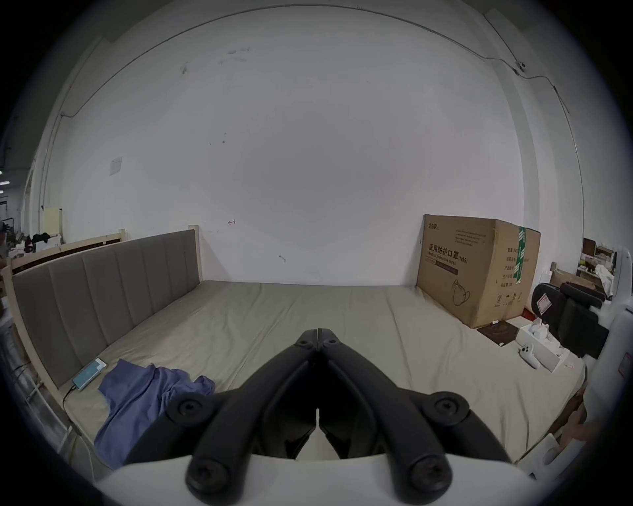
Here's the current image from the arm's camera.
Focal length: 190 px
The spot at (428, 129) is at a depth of 96.9 centimeters.
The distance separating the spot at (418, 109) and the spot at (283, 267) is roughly 146.6 centimeters.
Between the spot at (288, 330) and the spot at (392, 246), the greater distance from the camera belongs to the spot at (392, 246).
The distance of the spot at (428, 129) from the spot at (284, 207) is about 114.3 centimeters.
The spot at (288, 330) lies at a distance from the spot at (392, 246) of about 83.9 centimeters.
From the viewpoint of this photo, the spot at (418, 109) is 93.5 centimeters away.
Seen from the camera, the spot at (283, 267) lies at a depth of 116.9 centimeters.
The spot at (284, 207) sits 109.7 centimeters from the camera.
